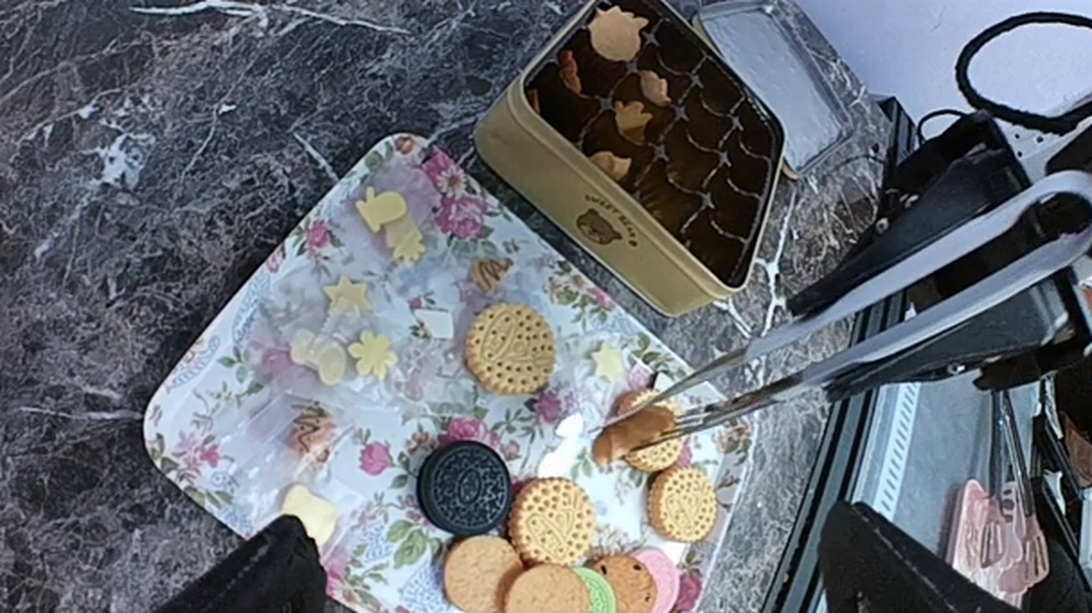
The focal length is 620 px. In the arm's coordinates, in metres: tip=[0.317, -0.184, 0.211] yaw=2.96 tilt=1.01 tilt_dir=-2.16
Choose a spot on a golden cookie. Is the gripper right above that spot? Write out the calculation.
Golden cookie: at (680, 500)
Where the gripper would land: (335, 521)
Gap right in the picture: about 0.193 m
Gap up in the picture: about 0.014 m
Picture right, in the arm's axes = (cos(yaw), sin(yaw)) = (cos(2.96), sin(2.96)) = (-0.984, 0.181)
Picture up, in the arm's axes = (-sin(yaw), cos(yaw)) = (-0.181, -0.984)
Move = gap right * picture right + gap up * picture up = 0.193 * (-0.984, 0.181) + 0.014 * (-0.181, -0.984) = (-0.192, 0.021) m
New position = tip + move = (0.317, -0.184) + (-0.192, 0.021) = (0.125, -0.163) m
Length of the move = sqrt((-0.192)^2 + 0.021^2) = 0.193 m
Lined up (within 0.02 m)? 0.193 >= 0.02, so no
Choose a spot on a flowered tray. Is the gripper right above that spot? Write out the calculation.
Flowered tray: at (218, 425)
Where the gripper would land: (335, 521)
Gap right in the picture: about -0.056 m
Gap up in the picture: about 0.034 m
Picture right, in the arm's axes = (cos(yaw), sin(yaw)) = (cos(2.96), sin(2.96)) = (-0.984, 0.181)
Picture up, in the arm's axes = (-sin(yaw), cos(yaw)) = (-0.181, -0.984)
Move = gap right * picture right + gap up * picture up = -0.056 * (-0.984, 0.181) + 0.034 * (-0.181, -0.984) = (0.049, -0.044) m
New position = tip + move = (0.317, -0.184) + (0.049, -0.044) = (0.366, -0.228) m
Length of the move = sqrt(0.049^2 + (-0.044)^2) = 0.066 m
Lined up (within 0.02 m)? 0.066 >= 0.02, so no
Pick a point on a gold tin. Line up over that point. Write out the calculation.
Gold tin: at (686, 263)
Where the gripper would land: (335, 521)
Gap right in the picture: about 0.172 m
Gap up in the picture: about 0.145 m
Picture right, in the arm's axes = (cos(yaw), sin(yaw)) = (cos(2.96), sin(2.96)) = (-0.984, 0.181)
Picture up, in the arm's axes = (-sin(yaw), cos(yaw)) = (-0.181, -0.984)
Move = gap right * picture right + gap up * picture up = 0.172 * (-0.984, 0.181) + 0.145 * (-0.181, -0.984) = (-0.195, -0.112) m
New position = tip + move = (0.317, -0.184) + (-0.195, -0.112) = (0.122, -0.296) m
Length of the move = sqrt((-0.195)^2 + (-0.112)^2) = 0.225 m
Lined up before the move (within 0.02 m)? 0.225 >= 0.02, so no
